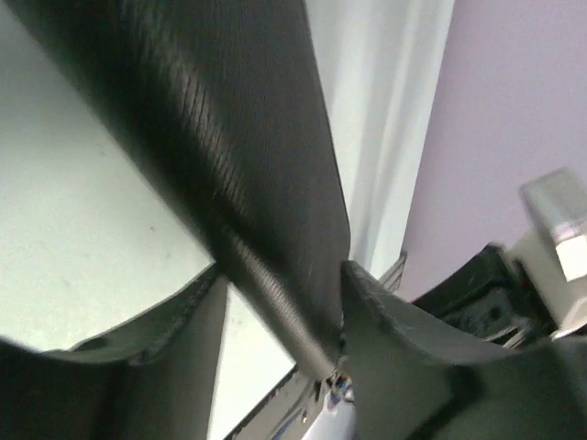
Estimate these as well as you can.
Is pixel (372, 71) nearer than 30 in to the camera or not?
yep
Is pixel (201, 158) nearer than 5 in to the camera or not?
yep
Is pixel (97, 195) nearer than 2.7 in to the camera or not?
nope
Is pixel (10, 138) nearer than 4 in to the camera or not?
nope
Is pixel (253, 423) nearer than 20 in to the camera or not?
yep
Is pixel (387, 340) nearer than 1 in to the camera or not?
nope
